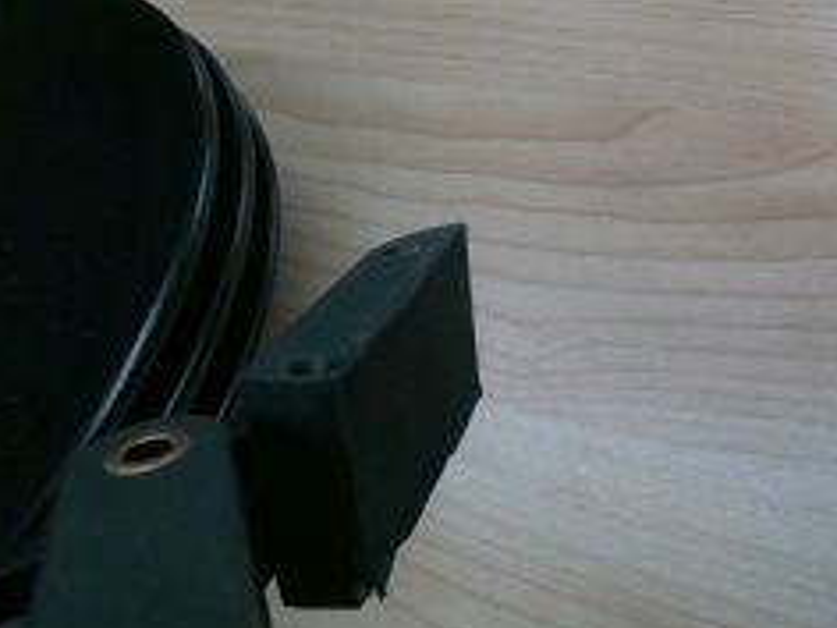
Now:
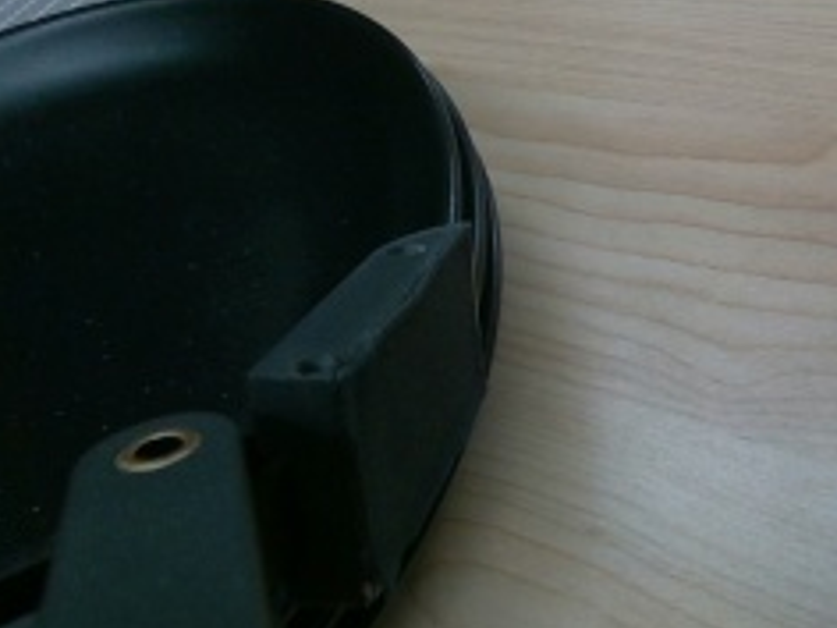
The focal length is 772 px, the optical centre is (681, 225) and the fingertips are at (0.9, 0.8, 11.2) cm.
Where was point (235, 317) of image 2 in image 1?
out of view
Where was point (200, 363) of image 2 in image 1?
out of view
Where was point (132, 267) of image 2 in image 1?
out of view
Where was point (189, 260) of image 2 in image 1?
out of view
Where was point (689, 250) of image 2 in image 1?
[491, 229]
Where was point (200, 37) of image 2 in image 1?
out of view
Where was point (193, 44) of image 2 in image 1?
out of view
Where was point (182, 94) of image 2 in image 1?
out of view
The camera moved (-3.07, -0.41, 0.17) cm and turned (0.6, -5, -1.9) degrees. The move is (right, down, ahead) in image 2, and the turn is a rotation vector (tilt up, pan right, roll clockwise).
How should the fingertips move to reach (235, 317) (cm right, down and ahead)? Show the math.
Same point in image 1: out of view, so can't triangulate
Estimated depth: about 18.3 cm
Right of the camera = (x - centre x) * depth / focal length = (235 - 681) * 18.3 / 772 = -10.6 cm
Down from the camera = (y - centre y) * depth / focal length = (317 - 225) * 18.3 / 772 = 2.2 cm
Offset = (right, down, depth) - fingertips = (-10.6, 2.2, 18.3) - (0.9, 0.8, 11.2) = (-11.5, 1.4, 7.1) cm
Is that point where the fingertips would close? no
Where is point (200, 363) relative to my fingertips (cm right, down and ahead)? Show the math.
Same point in image 1: out of view, so can't triangulate
Estimated depth: about 17.8 cm
Right of the camera = (x - centre x) * depth / focal length = (200 - 681) * 17.8 / 772 = -11.1 cm
Down from the camera = (y - centre y) * depth / focal length = (363 - 225) * 17.8 / 772 = 3.2 cm
Offset = (right, down, depth) - fingertips = (-11.1, 3.2, 17.8) - (0.9, 0.8, 11.2) = (-12.0, 2.4, 6.6) cm
Is that point where the fingertips would close? no
